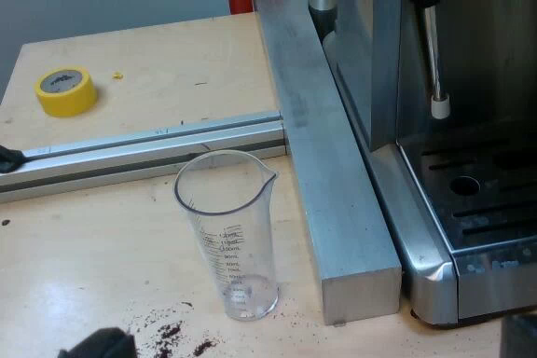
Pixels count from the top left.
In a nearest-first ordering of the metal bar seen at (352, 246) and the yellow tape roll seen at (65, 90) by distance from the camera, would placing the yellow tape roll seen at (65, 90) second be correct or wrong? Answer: correct
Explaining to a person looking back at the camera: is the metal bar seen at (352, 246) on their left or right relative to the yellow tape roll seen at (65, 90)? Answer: left
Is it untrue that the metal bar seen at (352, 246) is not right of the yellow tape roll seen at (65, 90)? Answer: yes
